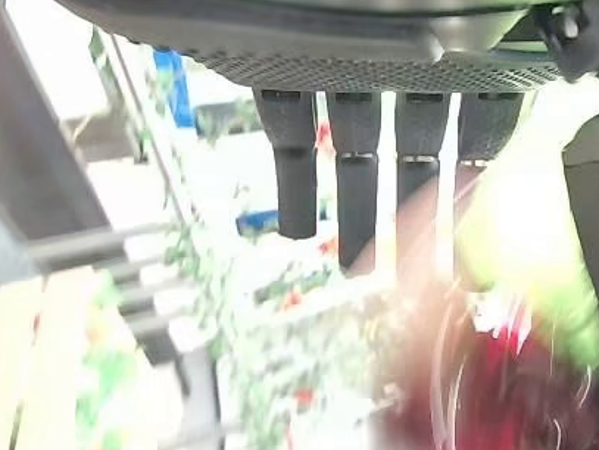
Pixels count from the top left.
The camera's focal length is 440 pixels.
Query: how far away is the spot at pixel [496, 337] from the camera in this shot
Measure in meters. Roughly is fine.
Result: 0.11
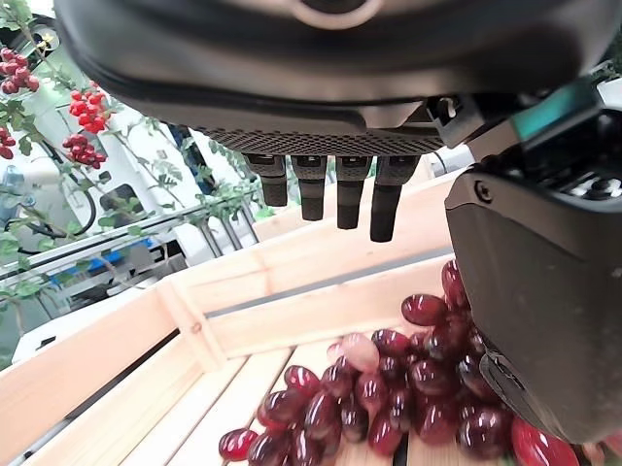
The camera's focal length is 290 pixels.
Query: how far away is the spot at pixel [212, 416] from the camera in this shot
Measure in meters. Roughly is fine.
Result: 0.30
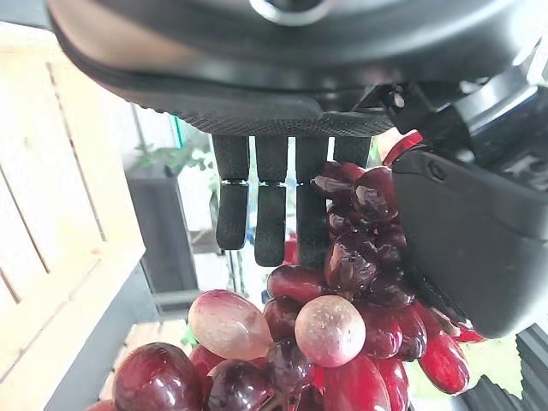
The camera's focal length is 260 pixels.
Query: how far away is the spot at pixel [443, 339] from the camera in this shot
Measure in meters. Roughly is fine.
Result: 0.08
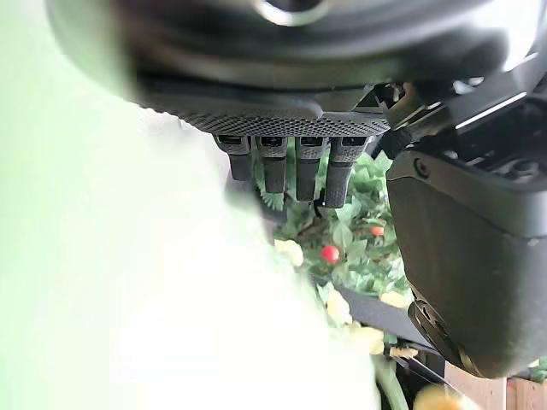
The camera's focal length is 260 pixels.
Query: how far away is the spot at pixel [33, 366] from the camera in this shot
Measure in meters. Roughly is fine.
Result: 0.06
